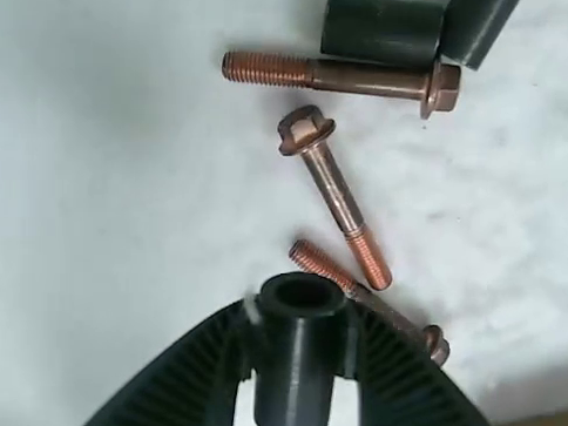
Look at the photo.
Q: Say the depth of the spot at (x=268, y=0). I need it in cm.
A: 16.9 centimeters.
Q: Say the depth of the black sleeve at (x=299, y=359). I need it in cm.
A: 11.5 centimeters.
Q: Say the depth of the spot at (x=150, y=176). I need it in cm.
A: 19.6 centimeters.
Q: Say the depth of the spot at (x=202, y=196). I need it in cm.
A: 19.7 centimeters.
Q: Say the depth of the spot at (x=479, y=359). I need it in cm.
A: 21.3 centimeters.
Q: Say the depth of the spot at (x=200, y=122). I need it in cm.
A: 18.7 centimeters.
